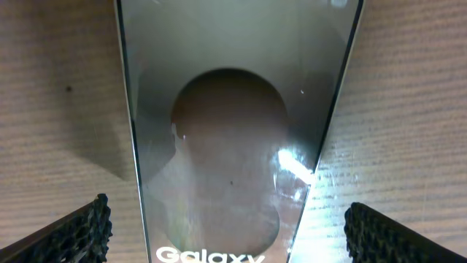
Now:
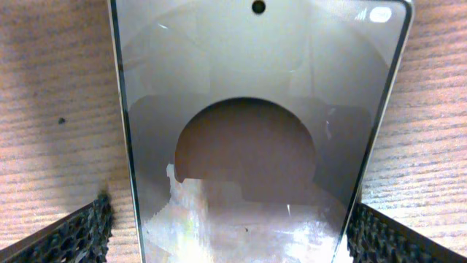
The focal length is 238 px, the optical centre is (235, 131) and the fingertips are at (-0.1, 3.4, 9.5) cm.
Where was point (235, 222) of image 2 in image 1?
[222, 178]
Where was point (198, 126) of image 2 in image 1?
[190, 96]
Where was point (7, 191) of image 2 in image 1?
[19, 153]
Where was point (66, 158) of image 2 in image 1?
[72, 123]
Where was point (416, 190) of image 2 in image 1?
[372, 150]
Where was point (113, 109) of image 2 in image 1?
[114, 79]
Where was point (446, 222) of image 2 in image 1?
[396, 178]
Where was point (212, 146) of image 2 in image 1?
[202, 112]
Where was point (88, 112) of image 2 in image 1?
[92, 82]
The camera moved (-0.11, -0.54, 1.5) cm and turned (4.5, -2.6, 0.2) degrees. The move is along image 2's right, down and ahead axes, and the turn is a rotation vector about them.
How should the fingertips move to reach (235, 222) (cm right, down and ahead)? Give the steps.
In image 1: (222, 178)
Lens distortion: small
With the camera's turn undone = (222, 178) rotated by (-4.5, 2.6, -0.2) degrees = (233, 198)
Parallax in y = 198 - 222 = -24 px
Pixels from centre = 198 - 131 = 67 px
Depth = (focal length · move down - pixels from centre · move ahead) / parallax = (238 · (-0.54) - 67 · 1.5) / (-24) = (-128.52 - 100.5) / (-24) = -229.02 / (-24) = 9.5 cm
Right of the camera = (x - centre x) · depth / focal length = (235 - 235) · 9.5 / 238 = 0.0 cm
Down from the camera = (y - centre y) · depth / focal length = (222 - 131) · 9.5 / 238 = 3.6 cm
Offset = (right, down, depth) - fingertips = (0.0, 3.6, 9.5) - (-0.1, 3.4, 9.5) = (0.1, 0.2, 0.0) cm
Would the fingertips close on that exact spot? yes
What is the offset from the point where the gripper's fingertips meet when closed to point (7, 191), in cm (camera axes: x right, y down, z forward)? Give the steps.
In image 1: (19, 153)
Lens distortion: small
With the camera's turn undone = (19, 153) rotated by (-4.5, 2.6, -0.2) degrees = (36, 172)
Parallax in x = 36 - 7 = 29 px
Pixels from centre = 36 - 235 = -199 px
Depth = (focal length · move right - pixels from centre · move ahead) / parallax = (238 · (-0.11) - (-199) · 1.5) / 29 = (-26.18 - (-298.5)) / 29 = 272.32 / 29 = 9.4 cm
Right of the camera = (x - centre x) · depth / focal length = (7 - 235) · 9.4 / 238 = -9.0 cm
Down from the camera = (y - centre y) · depth / focal length = (191 - 131) · 9.4 / 238 = 2.4 cm
Offset = (right, down, depth) - fingertips = (-9.0, 2.4, 9.4) - (-0.1, 3.4, 9.5) = (-8.9, -1.0, -0.1) cm
Would the fingertips close on that exact spot? no
